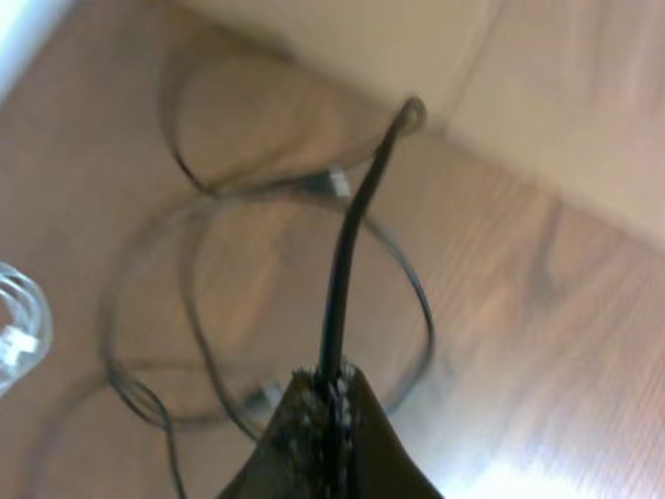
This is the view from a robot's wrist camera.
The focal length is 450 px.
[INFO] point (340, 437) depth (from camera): 7.0 cm
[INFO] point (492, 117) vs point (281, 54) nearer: point (492, 117)
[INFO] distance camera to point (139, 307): 41.0 cm
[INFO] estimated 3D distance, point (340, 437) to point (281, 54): 43.7 cm
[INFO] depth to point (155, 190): 42.7 cm
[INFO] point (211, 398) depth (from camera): 39.5 cm
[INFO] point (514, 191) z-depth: 41.2 cm
